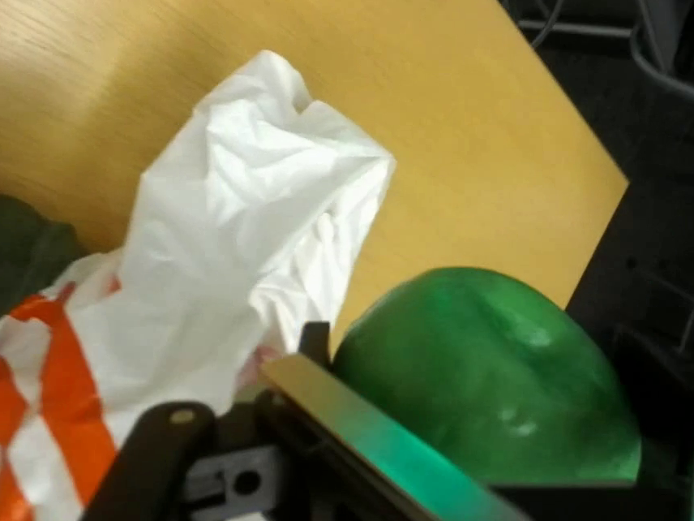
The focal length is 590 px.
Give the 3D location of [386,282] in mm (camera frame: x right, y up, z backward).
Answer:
(36, -21, -545)

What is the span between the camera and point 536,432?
0.387 feet

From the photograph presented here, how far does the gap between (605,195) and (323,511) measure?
2.432ft

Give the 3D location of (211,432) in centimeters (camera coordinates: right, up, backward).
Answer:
(-2.4, -3.0, -10.4)

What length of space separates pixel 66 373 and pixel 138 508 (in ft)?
0.621

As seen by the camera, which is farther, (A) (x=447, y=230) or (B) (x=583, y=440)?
(A) (x=447, y=230)

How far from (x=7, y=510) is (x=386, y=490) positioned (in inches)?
8.28

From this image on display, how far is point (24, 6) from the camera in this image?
303 millimetres

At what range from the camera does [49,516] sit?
0.231m

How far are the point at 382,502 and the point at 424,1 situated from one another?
0.445 m

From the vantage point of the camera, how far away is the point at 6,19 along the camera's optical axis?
0.301 m

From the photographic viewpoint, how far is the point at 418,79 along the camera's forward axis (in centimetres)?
48.3

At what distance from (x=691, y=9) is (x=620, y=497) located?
1.325 m

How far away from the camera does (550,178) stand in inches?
25.84

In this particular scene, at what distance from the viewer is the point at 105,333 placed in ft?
0.842

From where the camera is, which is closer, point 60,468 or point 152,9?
point 60,468

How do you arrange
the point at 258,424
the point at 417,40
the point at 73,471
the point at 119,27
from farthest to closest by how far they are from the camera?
the point at 417,40 → the point at 119,27 → the point at 73,471 → the point at 258,424

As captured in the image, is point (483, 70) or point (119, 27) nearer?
point (119, 27)

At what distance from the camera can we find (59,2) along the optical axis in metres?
0.312

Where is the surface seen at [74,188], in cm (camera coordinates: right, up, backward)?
(-15.7, 4.1, -34.9)

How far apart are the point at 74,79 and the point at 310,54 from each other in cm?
15.6

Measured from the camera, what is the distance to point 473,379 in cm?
12.3

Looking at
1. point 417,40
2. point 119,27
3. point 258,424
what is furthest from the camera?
point 417,40
